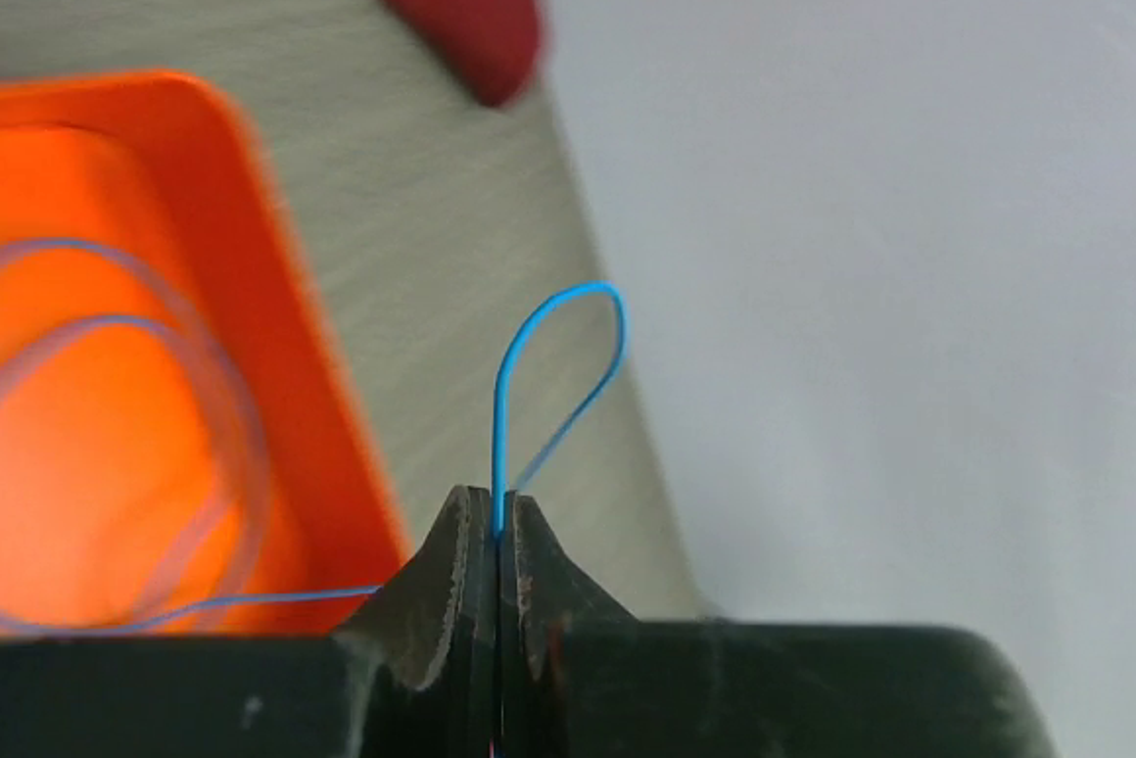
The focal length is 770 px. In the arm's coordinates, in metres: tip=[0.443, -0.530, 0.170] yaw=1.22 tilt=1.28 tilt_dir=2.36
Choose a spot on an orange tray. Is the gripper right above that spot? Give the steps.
Orange tray: at (89, 469)
Where the gripper would land: (117, 518)
Error right in the image ≈ -0.011 m
Error up in the image ≈ 0.014 m
Image right, in the arm's axes = (cos(yaw), sin(yaw)) = (cos(1.22), sin(1.22)) = (0.344, 0.939)
Image up, in the arm's axes = (-sin(yaw), cos(yaw)) = (-0.939, 0.344)
Move = error right × image right + error up × image up = -0.011 × (0.344, 0.939) + 0.014 × (-0.939, 0.344) = (-0.017, -0.006) m
New position = tip + move = (0.443, -0.530) + (-0.017, -0.006) = (0.426, -0.536) m
Length of the move = √((-0.017)² + (-0.006)²) = 0.018 m
Lined up (within 0.02 m)? 0.018 < 0.02, so yes
